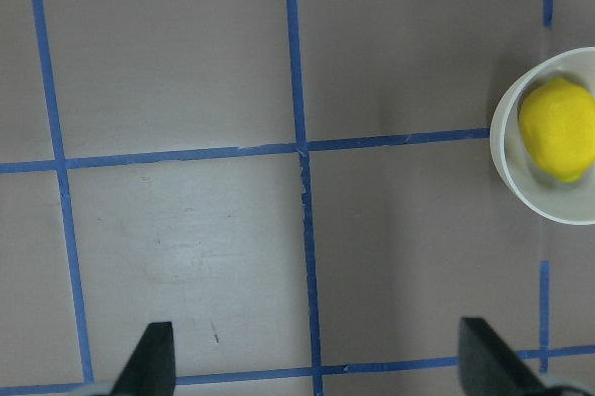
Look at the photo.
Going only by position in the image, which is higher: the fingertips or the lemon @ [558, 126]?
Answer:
The lemon @ [558, 126].
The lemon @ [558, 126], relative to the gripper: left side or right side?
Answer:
right
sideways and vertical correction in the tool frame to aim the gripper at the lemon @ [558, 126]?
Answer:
Right 22.9 centimeters, up 6.1 centimeters.
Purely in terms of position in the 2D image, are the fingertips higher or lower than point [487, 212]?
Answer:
Lower.
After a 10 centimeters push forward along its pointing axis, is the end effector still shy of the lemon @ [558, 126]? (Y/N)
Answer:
Y.
